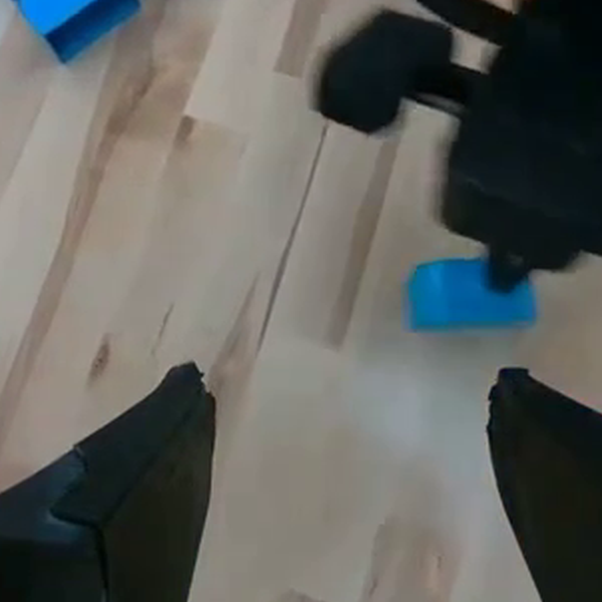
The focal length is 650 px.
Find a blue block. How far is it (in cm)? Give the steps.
Pixel: (455, 303)
Endpoints: (407, 296), (530, 290)
Apparent span = sqrt((530 - 407)**2 + (296 - 290)**2) = 123 px
Physical span ~ 6.2 cm
Depth = focal length * physical span / apparent span = 650 * 6.2 / 123 = 32.8 cm
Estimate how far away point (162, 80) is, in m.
0.40
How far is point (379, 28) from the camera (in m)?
0.25
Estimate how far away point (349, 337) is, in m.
0.36
